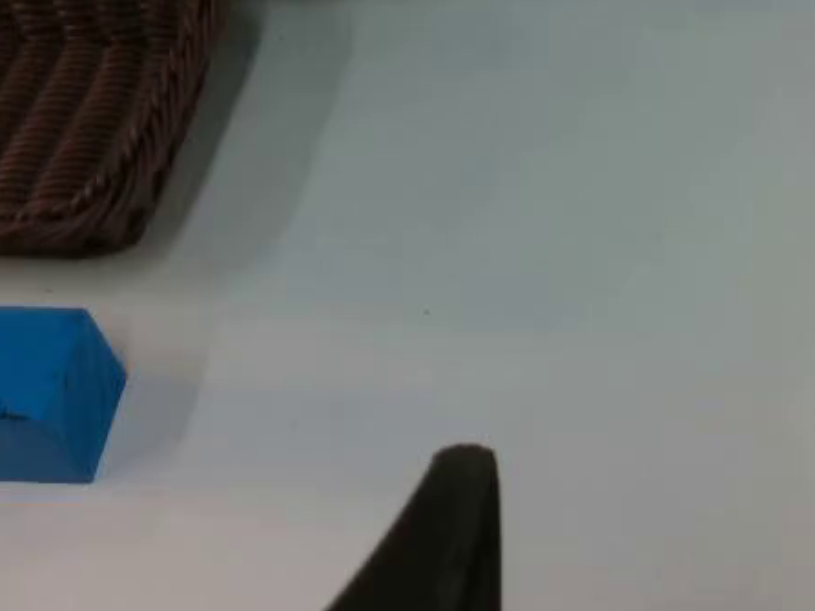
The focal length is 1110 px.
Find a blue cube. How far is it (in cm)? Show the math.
Location: (33, 396)
Edge pixels: (45, 309), (45, 482)
Span in the image = 482 − 309 = 173 px
Physical span ≈ 6.6 cm
Depth = focal length × physical span ÷ span in the image = 1110 × 6.6 ÷ 173 = 42.3 cm
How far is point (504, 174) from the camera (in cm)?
52.6
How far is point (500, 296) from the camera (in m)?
0.480
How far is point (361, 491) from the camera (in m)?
0.424
